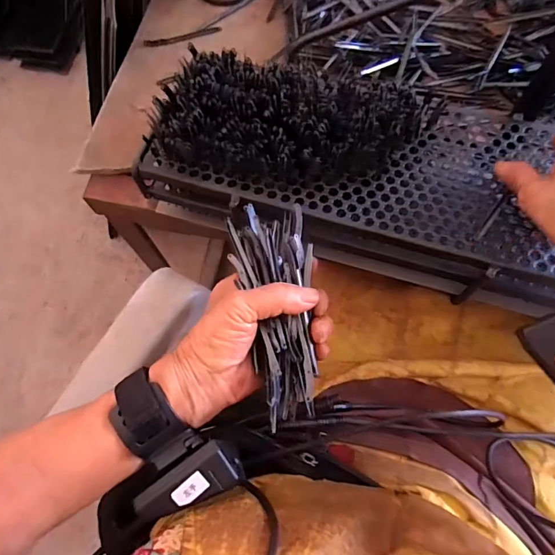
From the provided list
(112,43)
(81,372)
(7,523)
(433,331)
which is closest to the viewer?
(7,523)

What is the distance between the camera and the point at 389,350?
1.408ft

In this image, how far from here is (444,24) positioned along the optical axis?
524mm

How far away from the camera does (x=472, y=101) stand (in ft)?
1.59

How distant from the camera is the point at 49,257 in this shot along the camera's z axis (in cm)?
102.5

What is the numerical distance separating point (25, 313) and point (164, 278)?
2.549 feet

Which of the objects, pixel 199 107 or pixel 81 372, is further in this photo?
pixel 199 107

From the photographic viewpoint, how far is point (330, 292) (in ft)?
1.48

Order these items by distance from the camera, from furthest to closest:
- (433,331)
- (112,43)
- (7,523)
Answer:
(112,43), (433,331), (7,523)

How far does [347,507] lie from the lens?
0.911 feet

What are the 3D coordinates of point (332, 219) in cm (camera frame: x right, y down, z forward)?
(4.3, -4.5, 34.9)

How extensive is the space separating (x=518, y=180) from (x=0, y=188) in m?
1.18

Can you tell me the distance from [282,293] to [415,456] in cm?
17.1

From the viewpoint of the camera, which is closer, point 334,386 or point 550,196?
point 550,196

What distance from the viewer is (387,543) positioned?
0.864 ft

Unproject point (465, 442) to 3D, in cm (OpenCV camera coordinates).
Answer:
(15.6, 13.9, 36.3)

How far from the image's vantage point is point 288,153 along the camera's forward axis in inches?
13.44

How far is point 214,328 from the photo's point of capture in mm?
276

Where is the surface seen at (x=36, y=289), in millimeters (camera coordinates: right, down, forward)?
(-563, 31, 990)

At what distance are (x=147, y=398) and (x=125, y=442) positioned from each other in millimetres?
30

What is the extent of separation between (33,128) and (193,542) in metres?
1.21

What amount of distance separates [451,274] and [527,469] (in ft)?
0.60

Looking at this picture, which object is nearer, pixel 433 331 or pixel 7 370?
pixel 433 331
